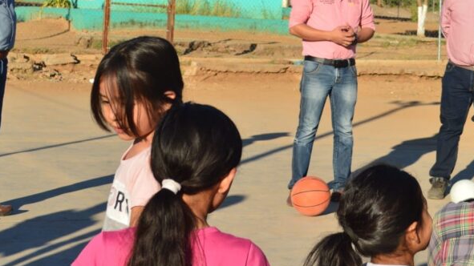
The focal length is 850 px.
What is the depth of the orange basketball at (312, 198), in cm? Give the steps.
Opposite edges: (289, 195), (331, 195)
Real size ≈ 31.1 cm
Apparent size = 331 - 289 = 42 px
Distance from the camera = focal length · real size / apparent size = 850 · 31.1 / 42 = 629.4 cm
